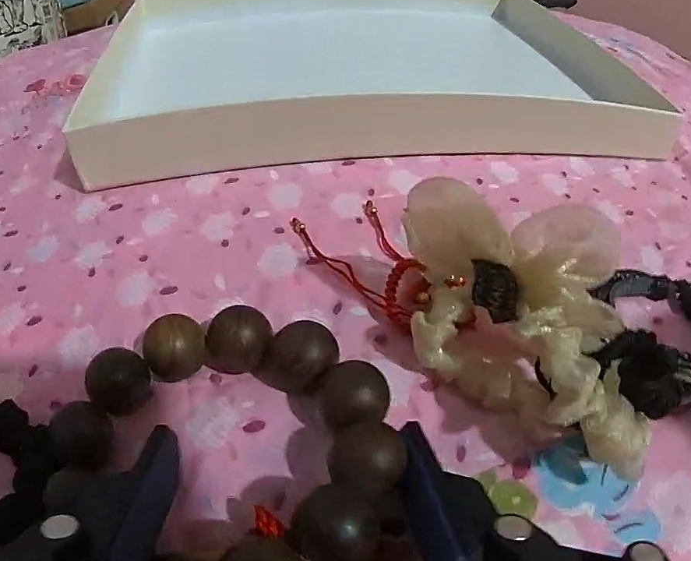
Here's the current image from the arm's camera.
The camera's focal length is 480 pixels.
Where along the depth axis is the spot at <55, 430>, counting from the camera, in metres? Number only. 0.105
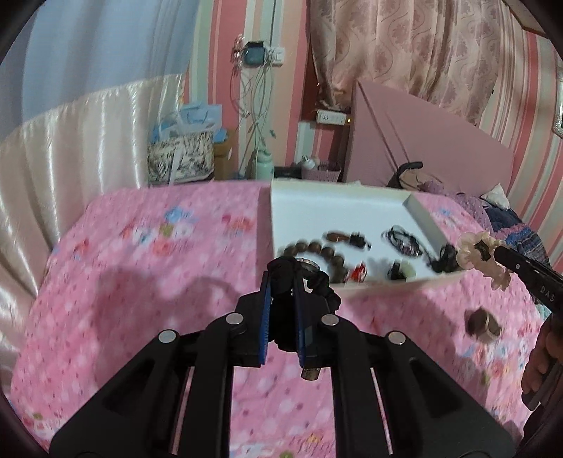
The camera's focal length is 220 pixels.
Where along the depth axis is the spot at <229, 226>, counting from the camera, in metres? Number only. 0.342
